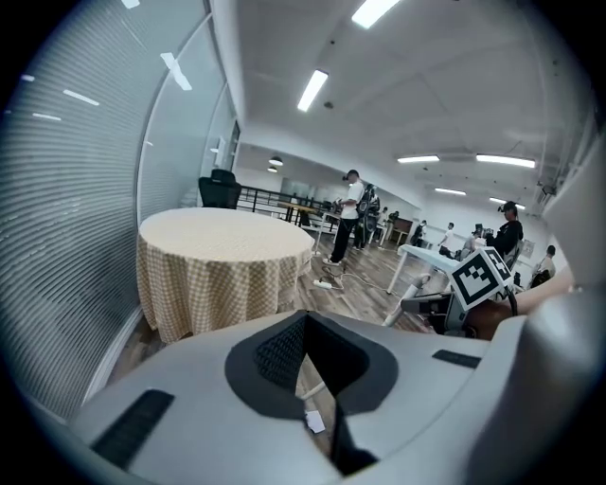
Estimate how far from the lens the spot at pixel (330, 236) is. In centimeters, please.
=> 447.8
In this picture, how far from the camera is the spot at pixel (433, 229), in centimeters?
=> 472.6
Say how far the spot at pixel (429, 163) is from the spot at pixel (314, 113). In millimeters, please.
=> 3952
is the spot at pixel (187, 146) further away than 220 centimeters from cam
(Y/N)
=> N
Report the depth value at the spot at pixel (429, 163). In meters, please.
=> 3.491
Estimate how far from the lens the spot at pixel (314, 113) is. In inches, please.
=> 122.6
